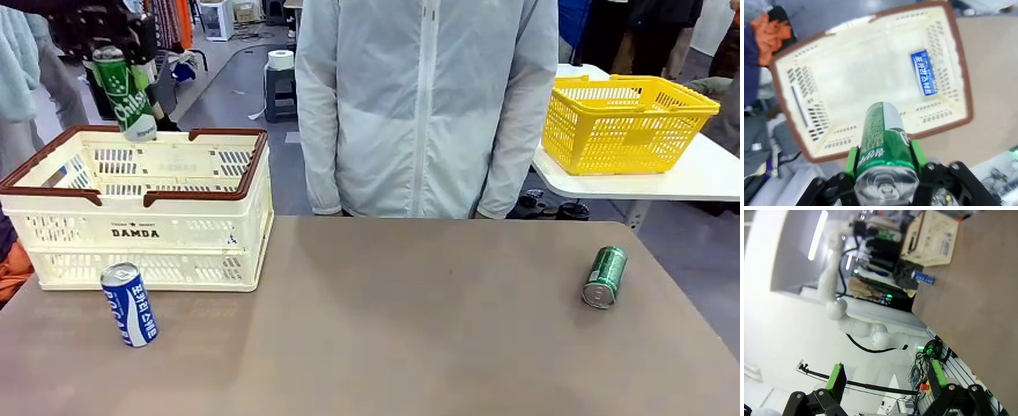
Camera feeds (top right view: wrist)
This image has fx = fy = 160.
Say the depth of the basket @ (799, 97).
34.9 centimetres
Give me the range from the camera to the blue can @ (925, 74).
41.7 centimetres
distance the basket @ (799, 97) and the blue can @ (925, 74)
34.1 centimetres
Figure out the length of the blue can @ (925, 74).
12.9 centimetres
